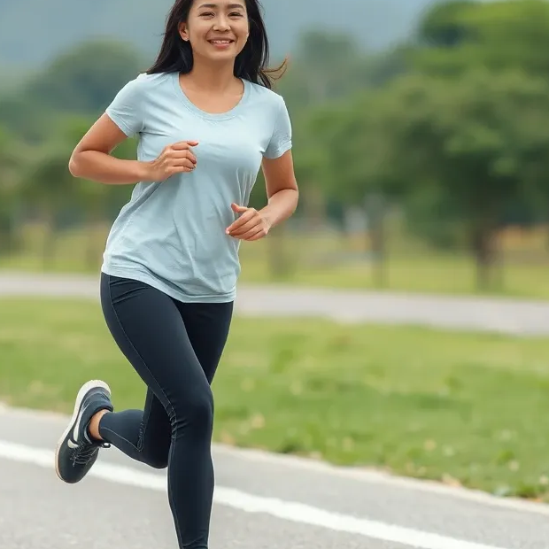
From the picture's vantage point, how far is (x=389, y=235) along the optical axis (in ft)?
104

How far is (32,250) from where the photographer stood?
155 ft

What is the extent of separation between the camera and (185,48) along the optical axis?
197 inches

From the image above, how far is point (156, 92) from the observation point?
485cm

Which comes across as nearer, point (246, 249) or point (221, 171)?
point (221, 171)

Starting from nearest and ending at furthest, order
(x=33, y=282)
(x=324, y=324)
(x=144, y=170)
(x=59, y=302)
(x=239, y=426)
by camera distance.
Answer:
(x=144, y=170)
(x=239, y=426)
(x=324, y=324)
(x=59, y=302)
(x=33, y=282)

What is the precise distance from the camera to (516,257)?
130ft

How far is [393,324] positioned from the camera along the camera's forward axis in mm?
18223

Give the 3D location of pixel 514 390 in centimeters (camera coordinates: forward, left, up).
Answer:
(1100, -166, -80)

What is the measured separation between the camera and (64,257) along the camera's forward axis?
149ft

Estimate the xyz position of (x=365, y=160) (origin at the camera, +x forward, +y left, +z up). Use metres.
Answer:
(36.12, -2.07, 2.59)

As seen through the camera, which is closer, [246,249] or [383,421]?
[383,421]

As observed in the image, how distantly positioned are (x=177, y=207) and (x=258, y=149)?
31cm

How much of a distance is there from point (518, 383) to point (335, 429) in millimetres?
2785

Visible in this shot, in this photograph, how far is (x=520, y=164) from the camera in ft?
114

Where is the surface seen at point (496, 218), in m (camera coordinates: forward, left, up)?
(34.67, -4.86, 1.23)

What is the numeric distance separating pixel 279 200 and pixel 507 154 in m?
29.8

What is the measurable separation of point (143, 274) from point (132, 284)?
0.16 ft

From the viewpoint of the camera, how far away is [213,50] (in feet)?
16.0

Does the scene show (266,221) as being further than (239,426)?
No

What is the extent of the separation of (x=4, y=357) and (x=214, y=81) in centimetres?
873

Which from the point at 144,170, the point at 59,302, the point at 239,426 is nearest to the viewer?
the point at 144,170

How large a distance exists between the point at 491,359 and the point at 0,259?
34.4 m
